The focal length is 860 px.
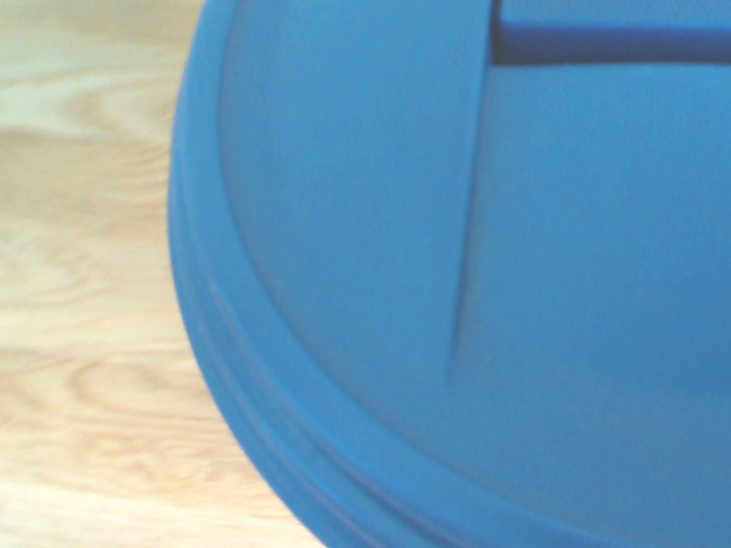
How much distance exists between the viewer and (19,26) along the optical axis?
417mm

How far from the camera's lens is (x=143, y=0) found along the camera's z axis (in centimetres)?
41.8

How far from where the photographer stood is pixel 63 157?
385 millimetres

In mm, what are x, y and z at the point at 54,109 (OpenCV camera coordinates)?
(-141, -75, 397)

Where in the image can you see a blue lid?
(523, 301)

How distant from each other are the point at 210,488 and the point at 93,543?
0.145 ft

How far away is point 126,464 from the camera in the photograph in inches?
12.67

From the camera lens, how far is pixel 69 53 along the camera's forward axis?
408 millimetres

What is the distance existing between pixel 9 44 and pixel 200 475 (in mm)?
232

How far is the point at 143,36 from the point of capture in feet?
1.342

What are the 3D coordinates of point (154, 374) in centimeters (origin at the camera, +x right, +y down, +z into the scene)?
(-8.2, 3.9, 33.7)

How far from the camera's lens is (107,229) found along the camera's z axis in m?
0.368

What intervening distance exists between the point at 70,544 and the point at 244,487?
64mm

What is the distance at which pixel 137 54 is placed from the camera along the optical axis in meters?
0.405

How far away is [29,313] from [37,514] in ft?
0.270
